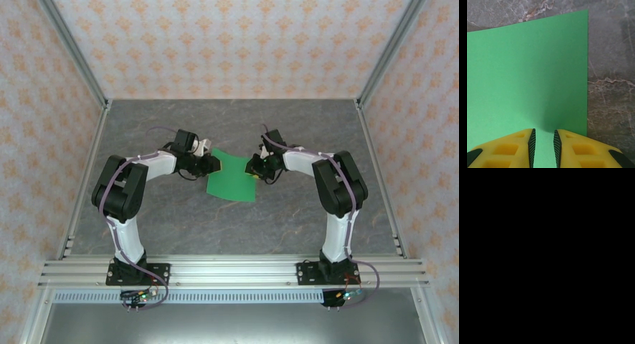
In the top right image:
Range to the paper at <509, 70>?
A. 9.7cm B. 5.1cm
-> A
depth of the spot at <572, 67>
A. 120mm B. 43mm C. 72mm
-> C
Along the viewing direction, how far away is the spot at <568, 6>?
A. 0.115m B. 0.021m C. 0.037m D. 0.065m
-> D
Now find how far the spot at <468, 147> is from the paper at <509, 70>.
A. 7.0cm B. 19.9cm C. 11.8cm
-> C
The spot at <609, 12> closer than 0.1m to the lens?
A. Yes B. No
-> A
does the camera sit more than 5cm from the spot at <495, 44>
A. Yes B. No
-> A
